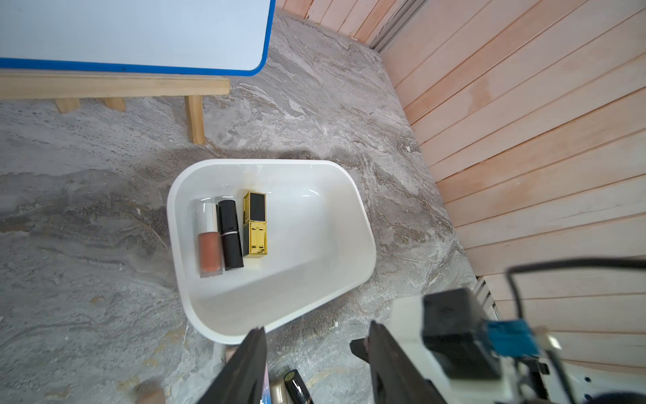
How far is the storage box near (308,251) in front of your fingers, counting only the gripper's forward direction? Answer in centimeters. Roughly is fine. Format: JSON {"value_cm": 20}
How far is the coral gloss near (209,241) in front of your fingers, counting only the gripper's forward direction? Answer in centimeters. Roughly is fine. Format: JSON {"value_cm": 13}
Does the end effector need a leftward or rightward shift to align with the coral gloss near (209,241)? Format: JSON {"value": "left"}
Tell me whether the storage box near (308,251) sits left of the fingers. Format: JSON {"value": true}
